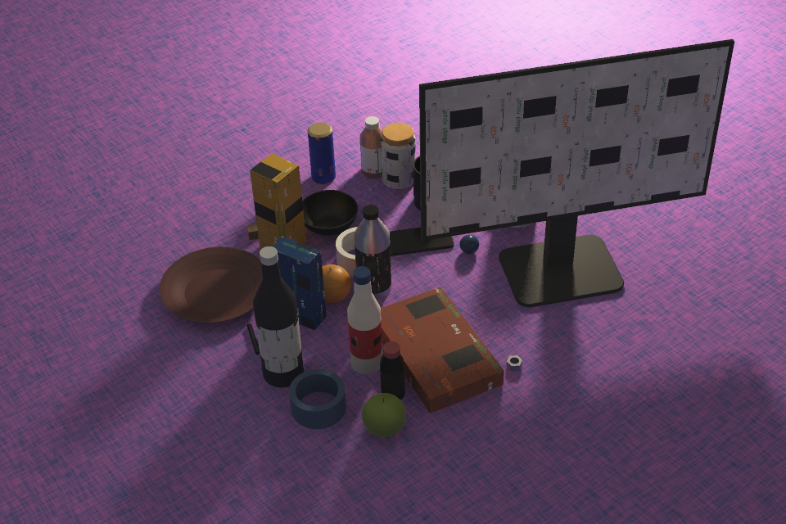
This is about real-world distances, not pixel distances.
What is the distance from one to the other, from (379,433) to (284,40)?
1.329 meters

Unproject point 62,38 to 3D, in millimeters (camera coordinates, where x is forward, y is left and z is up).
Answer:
(3175, 843, 571)

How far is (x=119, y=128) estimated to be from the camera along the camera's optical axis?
288.4 cm

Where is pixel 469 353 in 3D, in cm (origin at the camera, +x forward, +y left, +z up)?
(228.0, -14.0, -16.7)

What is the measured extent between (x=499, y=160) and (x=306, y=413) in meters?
0.571

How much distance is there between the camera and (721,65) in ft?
7.285

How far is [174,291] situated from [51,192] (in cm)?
45.6

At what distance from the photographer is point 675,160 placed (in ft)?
7.709

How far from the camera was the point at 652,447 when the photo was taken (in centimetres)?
216.0

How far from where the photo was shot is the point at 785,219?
259.1 cm

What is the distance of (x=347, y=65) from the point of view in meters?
3.053

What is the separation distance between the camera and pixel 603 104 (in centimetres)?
222.3

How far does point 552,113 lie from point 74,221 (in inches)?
42.03

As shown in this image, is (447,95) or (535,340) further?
(535,340)

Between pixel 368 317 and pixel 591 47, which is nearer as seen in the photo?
pixel 368 317

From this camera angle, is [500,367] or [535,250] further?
[535,250]

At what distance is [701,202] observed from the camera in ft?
8.656
